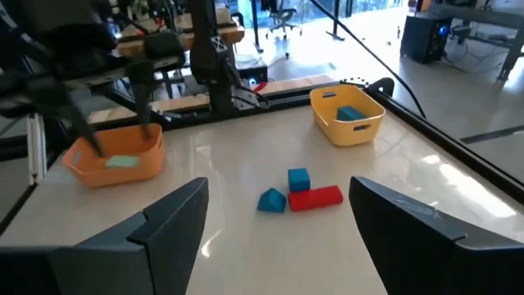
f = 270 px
Q1. The gripper must shift which way to line up with the red bar seen at column 315, row 197, left or right?
A1. right

Q2. Measure how far the blue cube seen at column 299, row 178 is from the gripper's fingertips. Give it in metres.
A2. approx. 0.287 metres

Q3. How far does the hand have to reach forward to get level with the red bar seen at column 315, row 197, in metres?
A3. approx. 0.234 metres

Q4. In the image, to point at the red bar seen at column 315, row 197, up or down for the end effector?
A4. down

